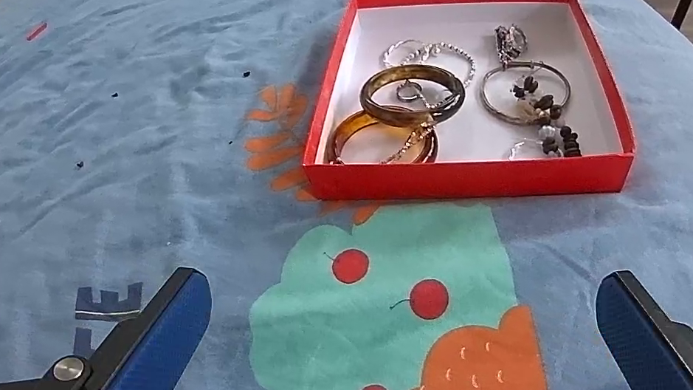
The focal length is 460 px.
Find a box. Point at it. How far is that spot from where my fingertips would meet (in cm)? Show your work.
Where the fingertips would meet: pixel (407, 265), depth ≈ 12.9 cm
Box: pixel (473, 165), depth ≈ 26.0 cm
Forward = object depth − fingertip depth = 26.0 − 12.9 = 13.1 cm
Right of the fingertips ≈ 3.9 cm
Down from the fingertips ≈ -2.2 cm
Straight-line distance = √(forward² + right² + down²) = √(13.1² + 3.9² + (-2.2)²) = 13.8 cm
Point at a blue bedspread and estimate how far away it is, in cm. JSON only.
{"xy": [112, 131], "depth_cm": 35.8}
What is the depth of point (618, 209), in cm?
25.2
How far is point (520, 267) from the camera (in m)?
0.233
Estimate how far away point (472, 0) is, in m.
0.404
